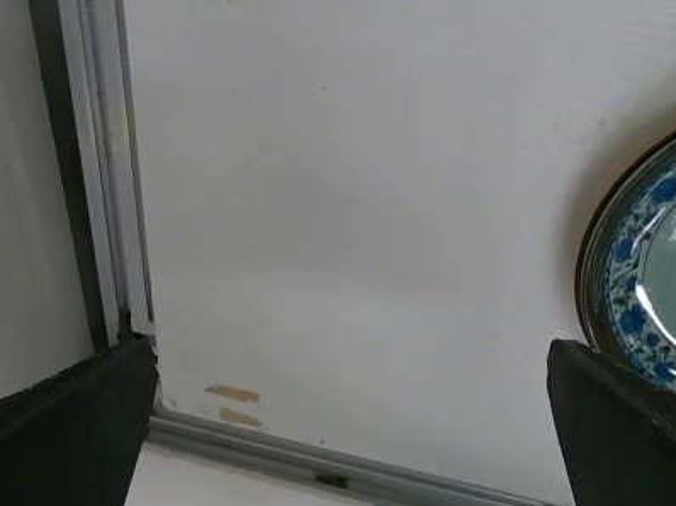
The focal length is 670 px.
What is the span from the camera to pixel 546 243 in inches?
10.90

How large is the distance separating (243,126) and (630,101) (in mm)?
156

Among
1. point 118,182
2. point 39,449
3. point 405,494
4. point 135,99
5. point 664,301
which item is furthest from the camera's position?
point 405,494

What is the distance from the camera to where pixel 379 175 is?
284 mm

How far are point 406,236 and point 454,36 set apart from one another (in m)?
0.087

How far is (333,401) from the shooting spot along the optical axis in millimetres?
354

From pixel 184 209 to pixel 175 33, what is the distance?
81mm

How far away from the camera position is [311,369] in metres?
0.347

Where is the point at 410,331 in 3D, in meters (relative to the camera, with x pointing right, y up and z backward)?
(0.035, -0.038, -0.318)

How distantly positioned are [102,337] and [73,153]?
0.418ft

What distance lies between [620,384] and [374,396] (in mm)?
245

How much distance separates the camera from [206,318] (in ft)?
1.149

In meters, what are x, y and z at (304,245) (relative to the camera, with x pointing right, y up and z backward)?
(-0.015, 0.003, -0.311)

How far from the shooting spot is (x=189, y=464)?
15.95 inches

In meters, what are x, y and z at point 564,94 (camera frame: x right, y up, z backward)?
(0.085, 0.059, -0.247)

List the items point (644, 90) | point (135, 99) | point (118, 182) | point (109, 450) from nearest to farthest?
point (109, 450), point (644, 90), point (135, 99), point (118, 182)

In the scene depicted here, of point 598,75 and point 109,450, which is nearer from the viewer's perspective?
point 109,450

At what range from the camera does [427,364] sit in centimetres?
32.5

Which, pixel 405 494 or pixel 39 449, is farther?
pixel 405 494

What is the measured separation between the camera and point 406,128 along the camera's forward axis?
271 millimetres

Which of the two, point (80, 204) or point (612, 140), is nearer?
point (612, 140)

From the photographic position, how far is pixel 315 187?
29.5 centimetres

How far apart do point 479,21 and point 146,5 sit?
135 millimetres
